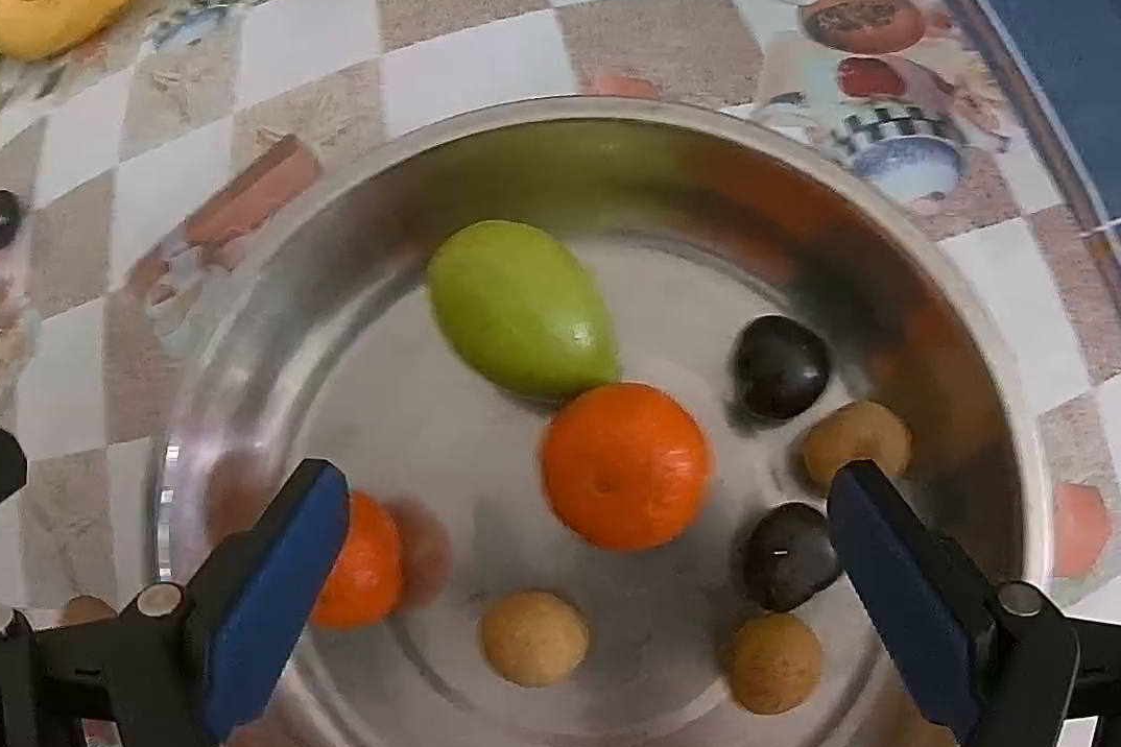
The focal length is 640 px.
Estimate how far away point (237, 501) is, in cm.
16.1
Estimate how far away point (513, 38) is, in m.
0.218
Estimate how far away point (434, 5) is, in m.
0.229
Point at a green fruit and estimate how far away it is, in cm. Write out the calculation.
Pixel: (514, 302)
Edge pixels: (488, 221), (550, 397)
Span in the image = sqrt((550 - 488)^2 + (397 - 221)^2) = 187 px
True span ≈ 4.6 cm
Distance = focal length * true span / span in the image = 640 * 4.6 / 187 = 15.7 cm
